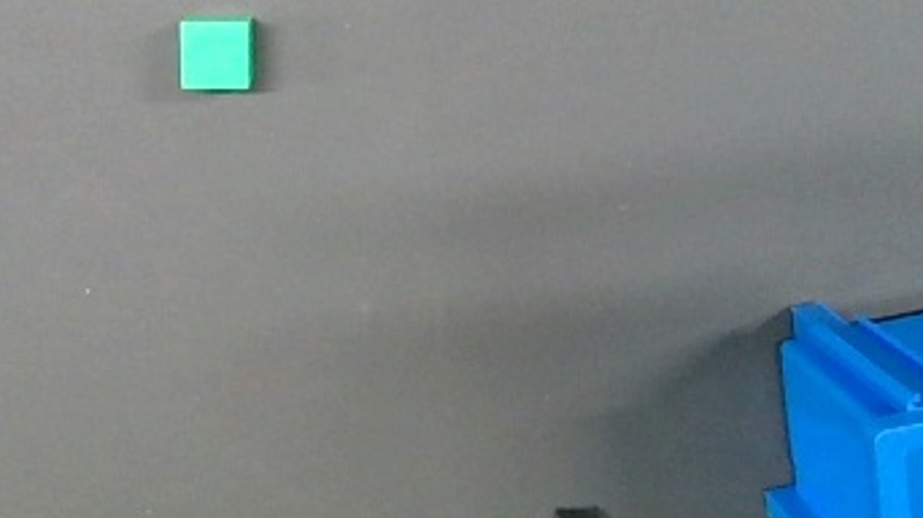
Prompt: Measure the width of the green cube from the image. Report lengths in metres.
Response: 0.038 m

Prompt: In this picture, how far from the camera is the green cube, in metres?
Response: 0.540 m

